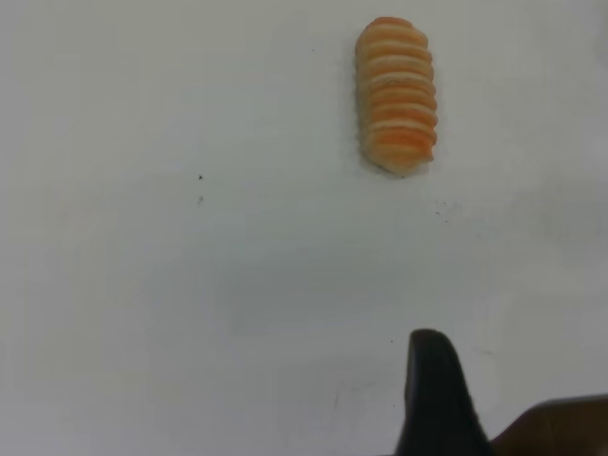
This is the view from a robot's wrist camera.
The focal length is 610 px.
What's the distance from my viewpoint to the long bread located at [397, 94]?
47.5 centimetres
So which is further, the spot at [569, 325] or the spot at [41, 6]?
the spot at [41, 6]
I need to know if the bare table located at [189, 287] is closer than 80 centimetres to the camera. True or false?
true
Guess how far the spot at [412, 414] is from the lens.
9.6 centimetres
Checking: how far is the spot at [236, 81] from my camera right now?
54.0 centimetres
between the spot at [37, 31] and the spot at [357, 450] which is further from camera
the spot at [37, 31]
